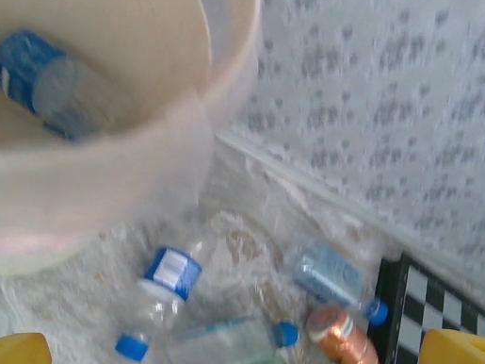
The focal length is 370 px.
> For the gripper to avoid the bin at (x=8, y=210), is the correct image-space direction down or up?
down
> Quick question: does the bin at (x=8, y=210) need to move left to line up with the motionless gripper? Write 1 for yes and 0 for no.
0
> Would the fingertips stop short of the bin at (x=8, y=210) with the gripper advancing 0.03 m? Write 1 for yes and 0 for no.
1
